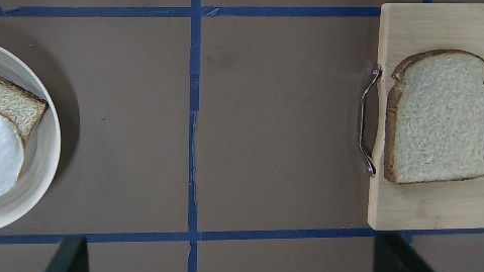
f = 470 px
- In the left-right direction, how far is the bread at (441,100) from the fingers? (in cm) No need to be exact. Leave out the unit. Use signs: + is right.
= 23
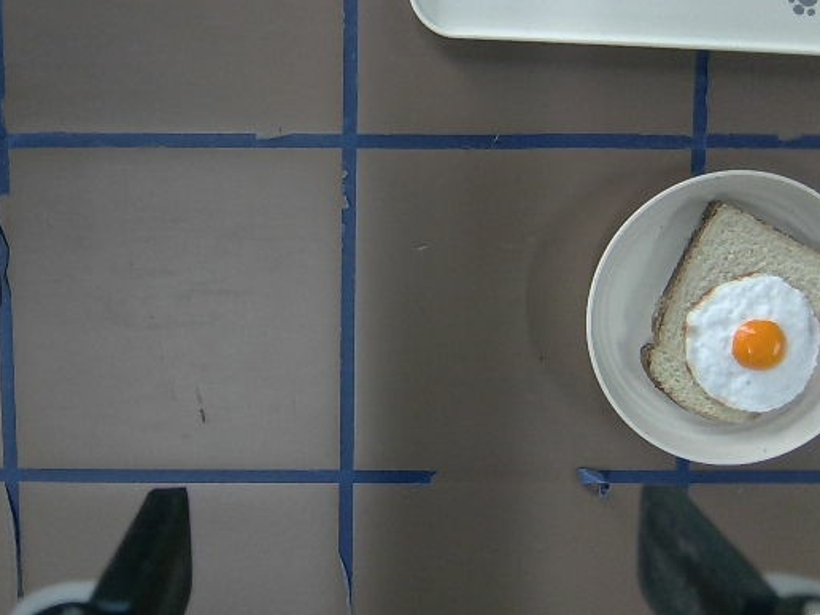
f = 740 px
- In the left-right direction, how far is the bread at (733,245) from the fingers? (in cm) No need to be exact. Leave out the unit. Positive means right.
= 24
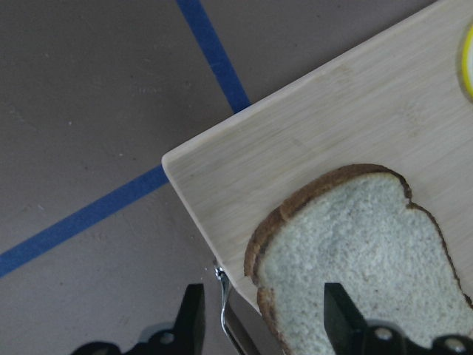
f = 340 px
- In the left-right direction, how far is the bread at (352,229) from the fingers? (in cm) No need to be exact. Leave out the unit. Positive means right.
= 4
